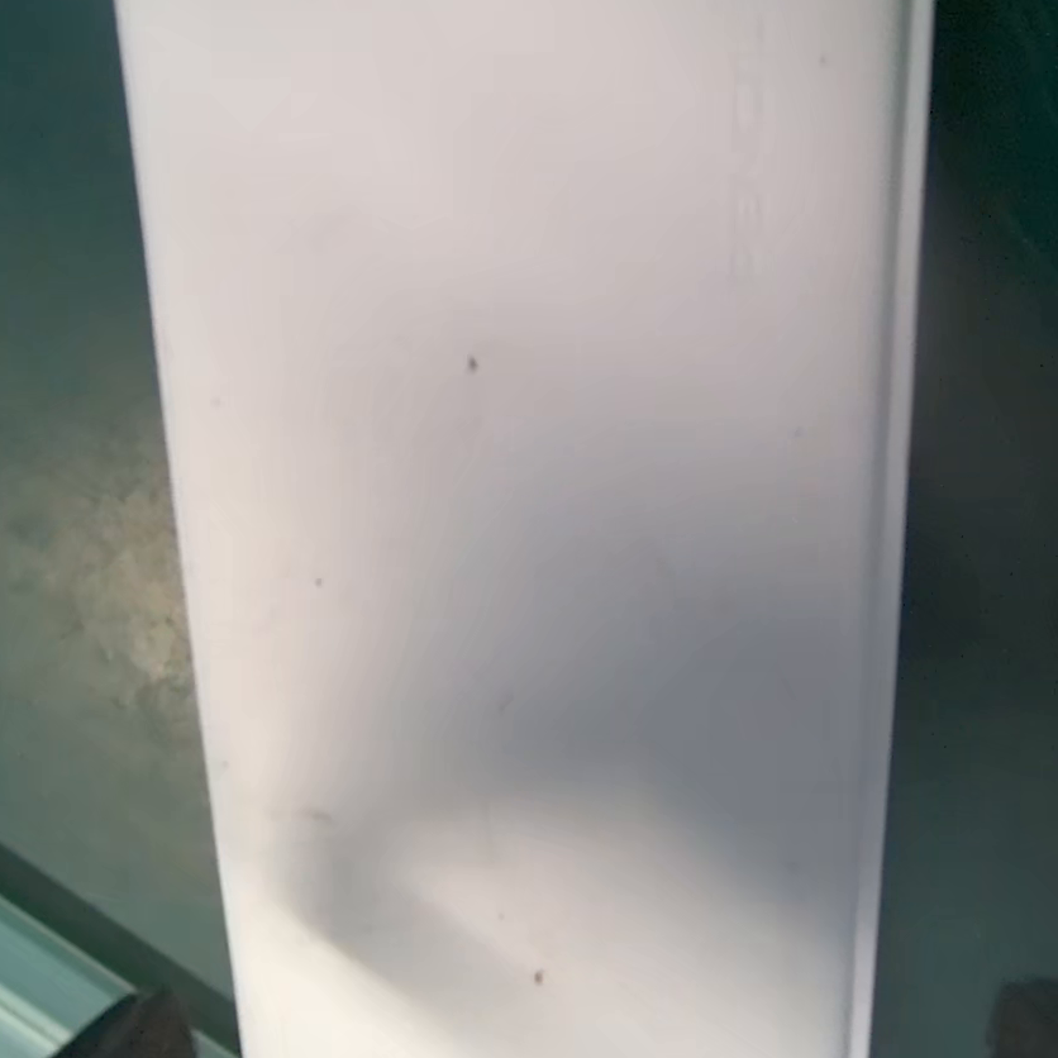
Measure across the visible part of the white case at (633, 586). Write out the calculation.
True span ≈ 8.8 cm
Opposite edges: (186, 586), (897, 586)
Span in the image = 897 − 186 = 711 px
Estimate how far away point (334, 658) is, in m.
0.108
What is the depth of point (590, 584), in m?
0.104
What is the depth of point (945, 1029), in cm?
14.7
